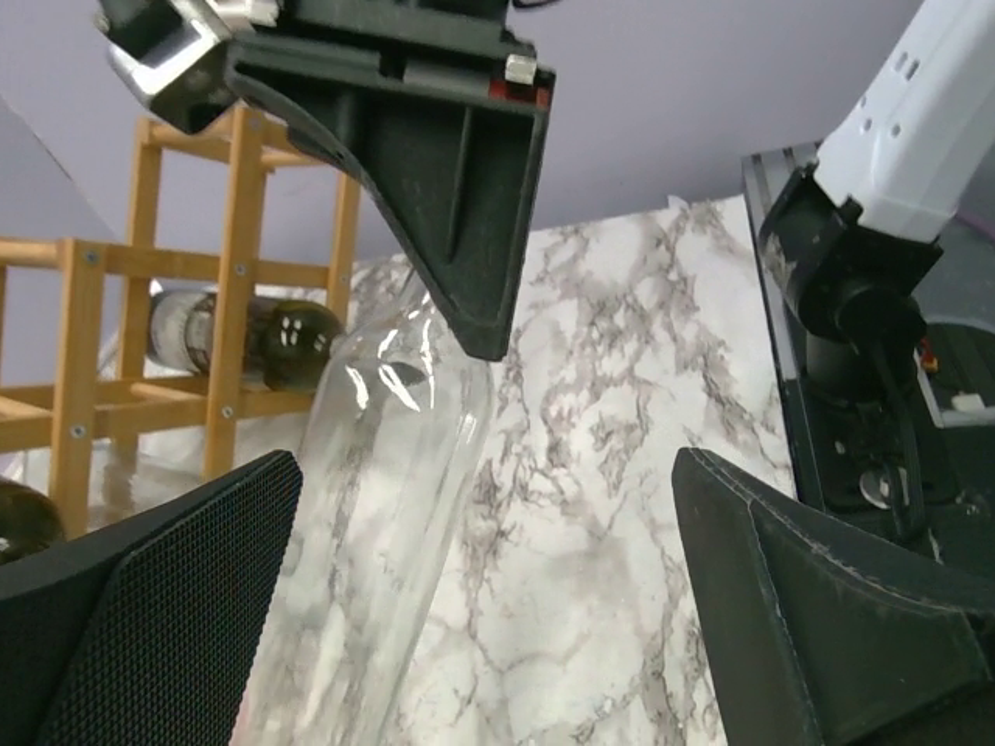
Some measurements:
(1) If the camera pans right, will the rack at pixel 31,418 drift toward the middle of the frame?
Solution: No
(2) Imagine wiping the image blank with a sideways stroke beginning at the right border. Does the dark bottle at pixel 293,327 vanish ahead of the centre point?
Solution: No
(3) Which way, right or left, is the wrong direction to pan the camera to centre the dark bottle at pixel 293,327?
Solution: Right
